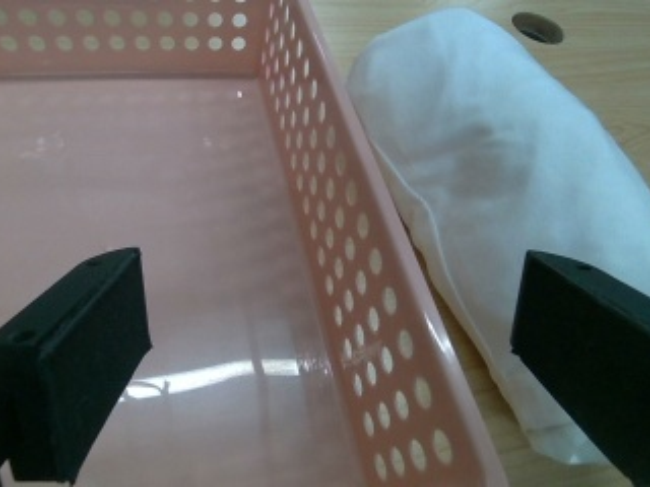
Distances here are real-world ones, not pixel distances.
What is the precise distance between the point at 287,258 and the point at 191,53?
15.5 centimetres

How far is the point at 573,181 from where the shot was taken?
176 millimetres

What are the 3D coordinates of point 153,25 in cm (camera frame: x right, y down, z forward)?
(-10.3, -13.1, 25.7)

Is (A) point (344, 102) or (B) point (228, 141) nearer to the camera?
(A) point (344, 102)

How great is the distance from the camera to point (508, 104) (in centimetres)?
20.2

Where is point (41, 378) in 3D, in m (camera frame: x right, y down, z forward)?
(-0.039, 0.019, 0.058)

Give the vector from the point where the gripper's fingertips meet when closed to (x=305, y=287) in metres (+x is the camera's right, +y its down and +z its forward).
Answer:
(-0.011, 0.014, 0.106)

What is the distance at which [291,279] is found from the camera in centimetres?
22.1

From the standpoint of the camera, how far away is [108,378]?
7.6 cm

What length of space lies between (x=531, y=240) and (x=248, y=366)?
0.13 metres

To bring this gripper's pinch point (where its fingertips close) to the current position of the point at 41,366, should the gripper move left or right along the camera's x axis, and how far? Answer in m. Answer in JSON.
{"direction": "left", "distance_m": 0.040}

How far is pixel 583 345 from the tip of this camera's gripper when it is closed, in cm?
5.6

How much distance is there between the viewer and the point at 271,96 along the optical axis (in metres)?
0.27

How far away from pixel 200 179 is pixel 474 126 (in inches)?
5.68

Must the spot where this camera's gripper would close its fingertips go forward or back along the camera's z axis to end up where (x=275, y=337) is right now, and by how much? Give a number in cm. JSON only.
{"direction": "forward", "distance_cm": 8.9}

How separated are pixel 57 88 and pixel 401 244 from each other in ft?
0.79

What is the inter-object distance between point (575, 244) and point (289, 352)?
0.12 meters

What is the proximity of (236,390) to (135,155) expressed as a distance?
0.14 m

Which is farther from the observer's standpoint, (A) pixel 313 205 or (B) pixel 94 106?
(B) pixel 94 106

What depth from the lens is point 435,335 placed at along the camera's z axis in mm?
128

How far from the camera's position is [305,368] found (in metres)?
0.20

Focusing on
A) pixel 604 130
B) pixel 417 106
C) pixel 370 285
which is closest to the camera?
pixel 370 285

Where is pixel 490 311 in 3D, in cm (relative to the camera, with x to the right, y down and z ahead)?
(6.7, 2.8, 18.5)

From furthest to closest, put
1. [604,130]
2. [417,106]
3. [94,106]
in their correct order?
1. [94,106]
2. [417,106]
3. [604,130]

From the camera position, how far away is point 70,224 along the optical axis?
0.21 m

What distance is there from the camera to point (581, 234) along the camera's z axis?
167mm

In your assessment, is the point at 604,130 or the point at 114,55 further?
the point at 114,55
